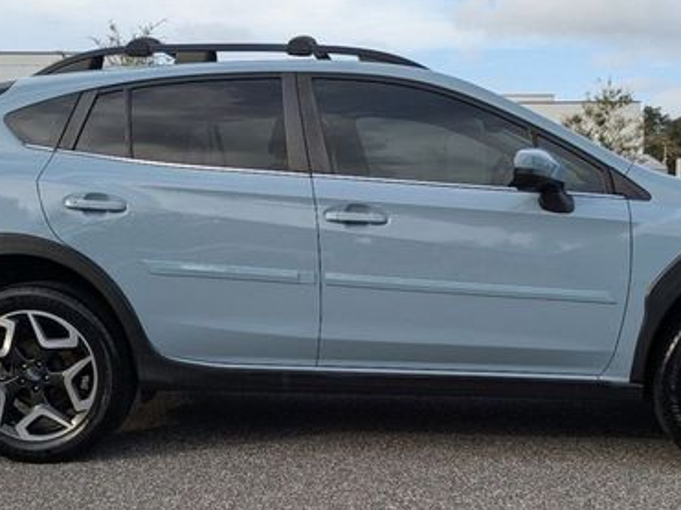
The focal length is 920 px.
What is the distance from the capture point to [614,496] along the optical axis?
3557 millimetres

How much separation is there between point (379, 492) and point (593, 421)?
5.20 ft

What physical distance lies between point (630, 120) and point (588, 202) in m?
29.3

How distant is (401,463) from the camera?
13.2 feet

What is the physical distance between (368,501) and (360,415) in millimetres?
1340

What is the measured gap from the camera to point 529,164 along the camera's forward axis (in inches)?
145

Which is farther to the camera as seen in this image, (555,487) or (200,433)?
(200,433)

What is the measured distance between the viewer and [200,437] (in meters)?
4.54

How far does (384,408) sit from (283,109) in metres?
1.77

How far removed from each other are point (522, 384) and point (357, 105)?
1.45 metres

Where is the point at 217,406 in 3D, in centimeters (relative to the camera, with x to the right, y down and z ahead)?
(-69, 85, 519)

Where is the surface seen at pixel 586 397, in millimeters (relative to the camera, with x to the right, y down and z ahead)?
(1067, 617, 3912)

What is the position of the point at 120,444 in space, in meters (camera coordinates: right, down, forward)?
(-1.04, 0.90, 4.43)

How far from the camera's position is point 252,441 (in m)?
4.45

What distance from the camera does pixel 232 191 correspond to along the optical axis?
4.04m

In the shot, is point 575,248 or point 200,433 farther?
point 200,433

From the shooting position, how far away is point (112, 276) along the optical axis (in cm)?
408

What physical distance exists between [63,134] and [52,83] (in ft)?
0.99

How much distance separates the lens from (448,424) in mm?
4672

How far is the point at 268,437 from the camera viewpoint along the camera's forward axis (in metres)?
4.51
